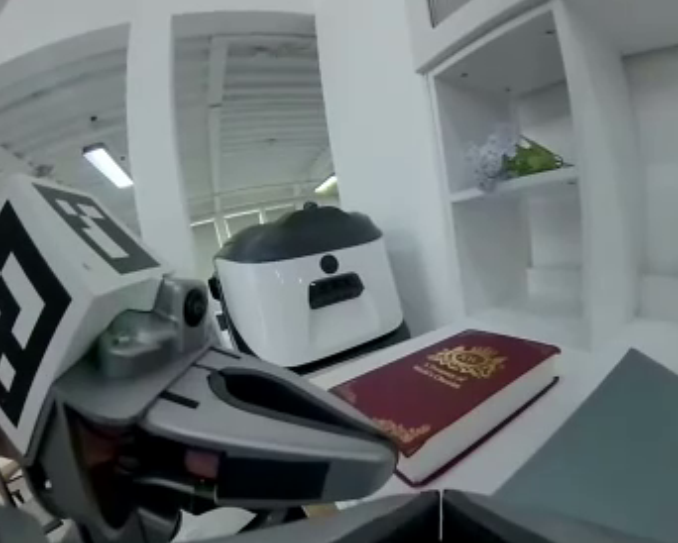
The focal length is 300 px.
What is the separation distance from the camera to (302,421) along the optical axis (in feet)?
0.39

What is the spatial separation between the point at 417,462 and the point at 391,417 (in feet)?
0.15

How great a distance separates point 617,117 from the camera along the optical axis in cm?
33.0

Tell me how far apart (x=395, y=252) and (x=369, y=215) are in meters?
0.25

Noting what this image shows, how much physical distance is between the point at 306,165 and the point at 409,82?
4.24m

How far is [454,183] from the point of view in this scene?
0.54 meters

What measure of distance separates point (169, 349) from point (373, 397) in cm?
20.0

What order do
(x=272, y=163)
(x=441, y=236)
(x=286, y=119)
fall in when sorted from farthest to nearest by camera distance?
(x=272, y=163) → (x=286, y=119) → (x=441, y=236)

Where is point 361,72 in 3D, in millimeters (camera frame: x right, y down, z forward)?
(47, -837, 1232)

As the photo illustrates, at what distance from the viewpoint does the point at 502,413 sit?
227 mm

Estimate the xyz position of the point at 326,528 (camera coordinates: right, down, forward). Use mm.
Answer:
(-9, 68, 65)

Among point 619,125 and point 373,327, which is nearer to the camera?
point 619,125

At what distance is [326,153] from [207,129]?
1687mm

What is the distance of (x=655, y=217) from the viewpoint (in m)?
0.35

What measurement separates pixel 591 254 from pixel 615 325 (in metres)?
0.16

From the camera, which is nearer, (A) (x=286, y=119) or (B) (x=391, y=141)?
(B) (x=391, y=141)

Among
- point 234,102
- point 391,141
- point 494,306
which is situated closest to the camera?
point 494,306

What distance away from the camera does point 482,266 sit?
57.5 cm

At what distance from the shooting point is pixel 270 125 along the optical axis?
3.76 m

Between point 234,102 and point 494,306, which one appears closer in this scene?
point 494,306

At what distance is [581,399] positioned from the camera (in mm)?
222

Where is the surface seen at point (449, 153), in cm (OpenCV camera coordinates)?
(19.1, -22.9, 54.1)

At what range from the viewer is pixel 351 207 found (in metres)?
1.56
